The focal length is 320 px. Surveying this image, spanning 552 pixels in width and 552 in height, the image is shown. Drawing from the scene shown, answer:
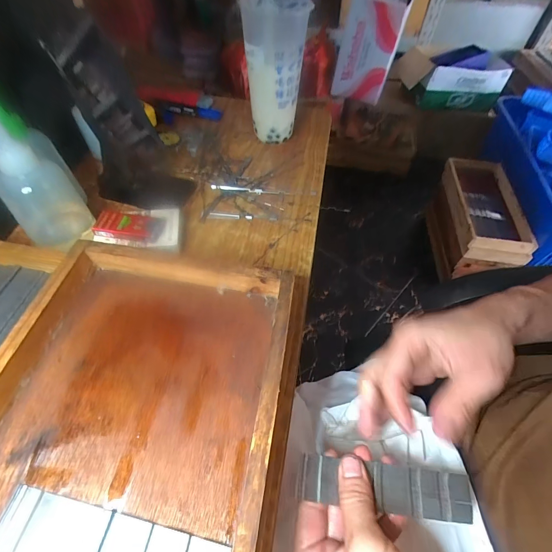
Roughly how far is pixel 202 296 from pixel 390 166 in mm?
1554

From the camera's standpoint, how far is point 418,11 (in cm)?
163.0

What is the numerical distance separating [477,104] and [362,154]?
624 millimetres

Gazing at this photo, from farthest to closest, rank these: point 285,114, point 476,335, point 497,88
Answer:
point 497,88
point 285,114
point 476,335

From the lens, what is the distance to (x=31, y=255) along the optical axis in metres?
0.317

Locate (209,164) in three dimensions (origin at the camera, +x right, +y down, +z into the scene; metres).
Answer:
(-0.095, -0.160, 0.455)

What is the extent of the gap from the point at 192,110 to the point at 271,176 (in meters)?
0.205

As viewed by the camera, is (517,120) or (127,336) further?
(517,120)

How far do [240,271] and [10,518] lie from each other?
0.701 feet

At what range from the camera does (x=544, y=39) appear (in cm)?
176.5

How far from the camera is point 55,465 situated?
206mm

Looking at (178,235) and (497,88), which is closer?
(178,235)

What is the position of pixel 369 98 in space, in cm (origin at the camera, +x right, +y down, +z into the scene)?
(47.8, -91.1, 163.2)

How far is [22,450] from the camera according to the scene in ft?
0.691

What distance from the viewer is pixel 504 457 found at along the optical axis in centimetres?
29.1

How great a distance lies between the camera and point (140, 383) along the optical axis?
9.40 inches

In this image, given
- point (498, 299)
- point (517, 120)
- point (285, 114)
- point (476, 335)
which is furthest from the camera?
point (517, 120)

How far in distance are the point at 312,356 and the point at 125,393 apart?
2.921ft

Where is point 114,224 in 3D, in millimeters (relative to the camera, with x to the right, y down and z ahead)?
(-173, -55, 339)

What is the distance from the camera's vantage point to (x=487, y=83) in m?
1.487

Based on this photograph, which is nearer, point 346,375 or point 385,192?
point 346,375

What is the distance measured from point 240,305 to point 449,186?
4.370 feet

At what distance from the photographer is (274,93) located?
1.374ft
